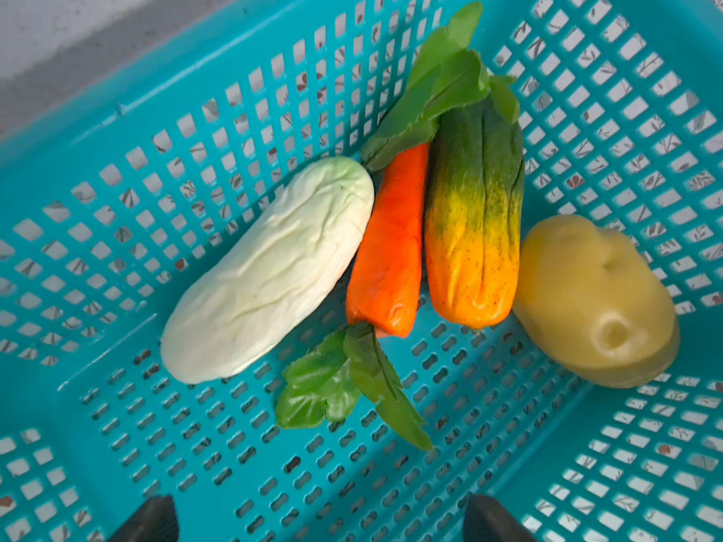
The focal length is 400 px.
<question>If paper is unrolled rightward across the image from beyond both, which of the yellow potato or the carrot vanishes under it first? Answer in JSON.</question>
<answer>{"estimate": "the carrot"}</answer>
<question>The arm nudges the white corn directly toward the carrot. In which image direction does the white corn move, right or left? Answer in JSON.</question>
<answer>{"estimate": "right"}</answer>
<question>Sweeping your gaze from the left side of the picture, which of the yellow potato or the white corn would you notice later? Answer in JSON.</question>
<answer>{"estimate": "the yellow potato"}</answer>
